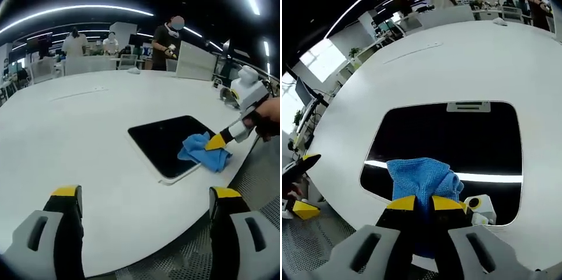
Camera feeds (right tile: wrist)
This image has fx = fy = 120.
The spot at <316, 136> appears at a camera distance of 448 millimeters.
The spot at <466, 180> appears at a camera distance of 123 millimeters.
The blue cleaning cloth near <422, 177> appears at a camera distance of 107 millimeters.
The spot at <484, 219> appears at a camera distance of 91 millimeters.
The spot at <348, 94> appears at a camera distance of 474 millimeters.
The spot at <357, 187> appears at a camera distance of 183 millimeters.
